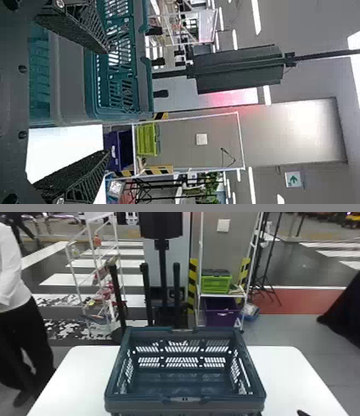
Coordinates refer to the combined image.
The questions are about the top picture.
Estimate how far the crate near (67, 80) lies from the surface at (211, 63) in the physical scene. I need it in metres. Around 1.323 metres.
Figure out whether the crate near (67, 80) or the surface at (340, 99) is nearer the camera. The crate near (67, 80).
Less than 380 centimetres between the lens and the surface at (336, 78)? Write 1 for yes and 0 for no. 1
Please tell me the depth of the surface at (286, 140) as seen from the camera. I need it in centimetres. I'd say 207.5 centimetres.
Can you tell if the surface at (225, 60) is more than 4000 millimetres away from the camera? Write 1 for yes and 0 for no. 0
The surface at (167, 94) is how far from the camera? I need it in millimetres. 1785 millimetres.
